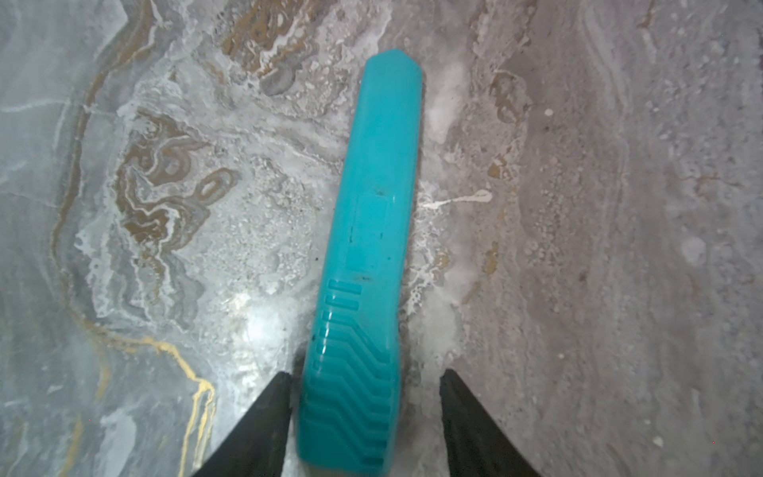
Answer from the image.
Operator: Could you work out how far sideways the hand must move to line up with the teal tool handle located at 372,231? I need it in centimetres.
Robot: Right: 0.4 cm.
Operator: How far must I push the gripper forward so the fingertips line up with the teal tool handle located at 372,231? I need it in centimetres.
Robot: About 2.3 cm.
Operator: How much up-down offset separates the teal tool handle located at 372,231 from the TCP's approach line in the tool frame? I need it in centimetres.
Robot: Up: 4.6 cm.
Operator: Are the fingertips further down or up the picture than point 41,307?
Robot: Down.
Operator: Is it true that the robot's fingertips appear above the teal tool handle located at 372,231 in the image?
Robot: No.
